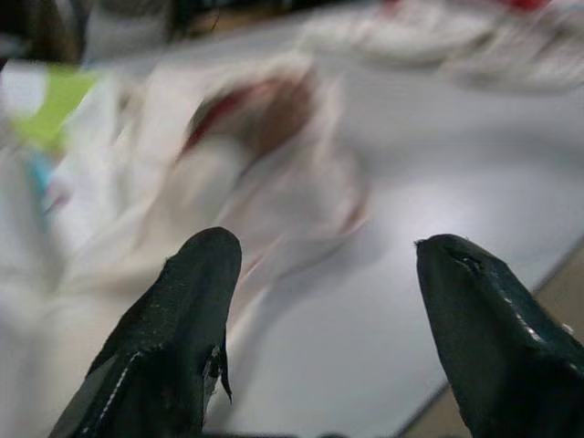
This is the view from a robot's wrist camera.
Could you tell me how far apart pixel 57,114 and pixel 354,185 really are?
A. 2671mm B. 1229mm C. 565mm D. 260mm
D.
What's the distance from my viewpoint to pixel 45,156?
A. 267mm B. 144mm
A.
In the actual world, pixel 191,284 is how far from pixel 45,156?
A. 261mm B. 136mm C. 37mm D. 71mm
A.
Work out how far pixel 167,307 is from the camera's viewpoint.
A. 65mm B. 32mm
A.
More than 200mm between the camera and pixel 167,109?
A. Yes B. No
A.
